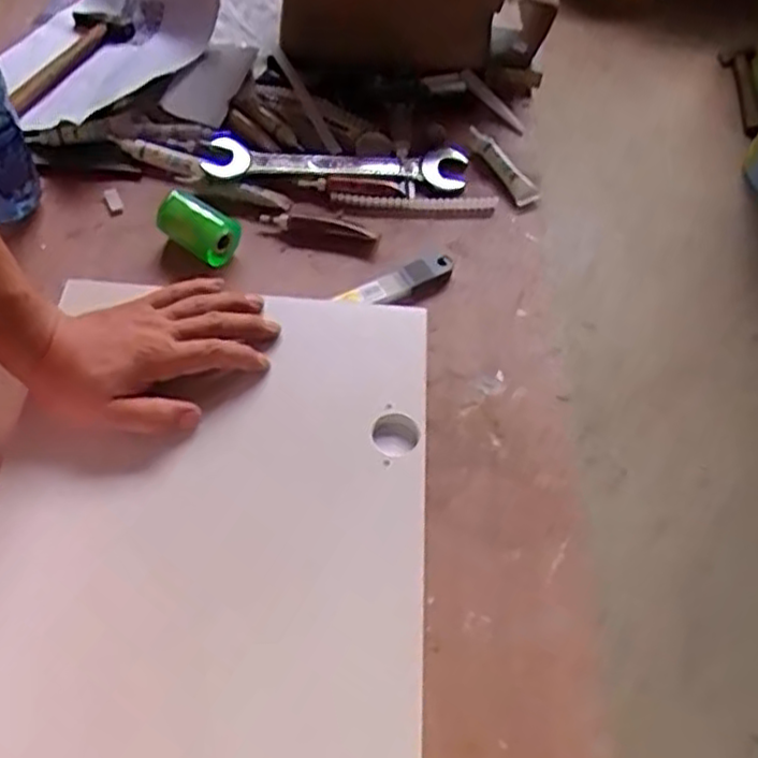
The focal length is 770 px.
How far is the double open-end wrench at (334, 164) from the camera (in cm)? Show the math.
Edge pixels: (200, 159), (465, 171)
Real span across the line of sight ~ 25.7 cm
Span in the image = sqrt((465 - 200)**2 + (171 - 159)**2) = 265 px
Depth = focal length * real span / span in the image = 770 * 25.7 / 265 = 74.7 cm
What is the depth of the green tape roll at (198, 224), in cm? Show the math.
Edge pixels: (159, 207), (235, 250)
Real span across the line of sight ~ 7.8 cm
Span in the image = sqrt((235 - 159)**2 + (250 - 207)**2) = 87 px
Depth = focal length * real span / span in the image = 770 * 7.8 / 87 = 69.0 cm
